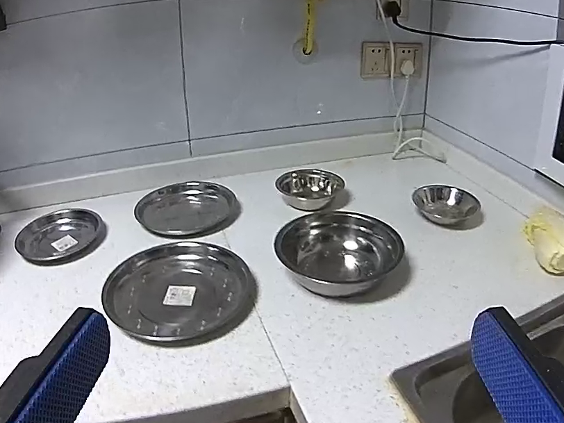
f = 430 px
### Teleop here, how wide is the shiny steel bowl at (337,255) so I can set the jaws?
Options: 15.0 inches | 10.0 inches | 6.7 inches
6.7 inches

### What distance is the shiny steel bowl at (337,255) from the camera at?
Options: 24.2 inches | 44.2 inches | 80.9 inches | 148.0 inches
24.2 inches

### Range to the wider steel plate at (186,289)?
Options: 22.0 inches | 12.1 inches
22.0 inches

